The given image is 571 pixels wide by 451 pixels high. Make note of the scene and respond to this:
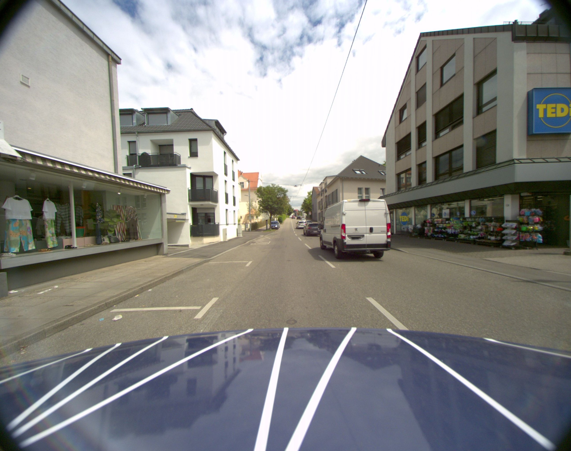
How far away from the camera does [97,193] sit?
814 cm

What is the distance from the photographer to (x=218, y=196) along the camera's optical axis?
60.4 ft

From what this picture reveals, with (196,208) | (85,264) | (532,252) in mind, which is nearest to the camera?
(85,264)

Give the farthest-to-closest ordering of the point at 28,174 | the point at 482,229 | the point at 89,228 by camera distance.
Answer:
1. the point at 482,229
2. the point at 89,228
3. the point at 28,174

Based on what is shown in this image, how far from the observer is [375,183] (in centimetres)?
3191

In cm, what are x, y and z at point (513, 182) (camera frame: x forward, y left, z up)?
(839, -950, 191)

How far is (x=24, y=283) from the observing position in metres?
4.94

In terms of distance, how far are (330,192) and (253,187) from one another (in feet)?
122

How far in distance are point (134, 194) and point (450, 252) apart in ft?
49.2

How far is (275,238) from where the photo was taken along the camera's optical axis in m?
22.8

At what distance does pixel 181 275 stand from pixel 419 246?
1332cm

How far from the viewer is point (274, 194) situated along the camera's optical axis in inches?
1343

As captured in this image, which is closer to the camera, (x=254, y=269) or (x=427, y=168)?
(x=254, y=269)

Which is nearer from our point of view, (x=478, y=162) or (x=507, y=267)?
(x=507, y=267)

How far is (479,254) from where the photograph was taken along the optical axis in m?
9.29

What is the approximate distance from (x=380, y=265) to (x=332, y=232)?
2.39 m

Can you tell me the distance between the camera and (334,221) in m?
9.10

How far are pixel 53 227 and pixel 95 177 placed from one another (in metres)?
2.06

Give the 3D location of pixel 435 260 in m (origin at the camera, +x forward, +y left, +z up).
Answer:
(8.72, -6.46, -1.41)

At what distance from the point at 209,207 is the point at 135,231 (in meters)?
9.56

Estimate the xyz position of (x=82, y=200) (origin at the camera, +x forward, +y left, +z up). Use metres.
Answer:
(7.96, 8.09, 1.09)

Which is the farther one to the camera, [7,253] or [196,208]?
[196,208]

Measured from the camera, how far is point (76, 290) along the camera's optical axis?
5.07 meters
